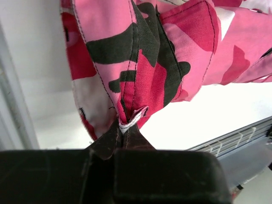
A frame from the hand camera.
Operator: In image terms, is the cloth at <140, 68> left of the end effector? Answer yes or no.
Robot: No.
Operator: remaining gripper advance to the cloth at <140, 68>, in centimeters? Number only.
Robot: 2.1
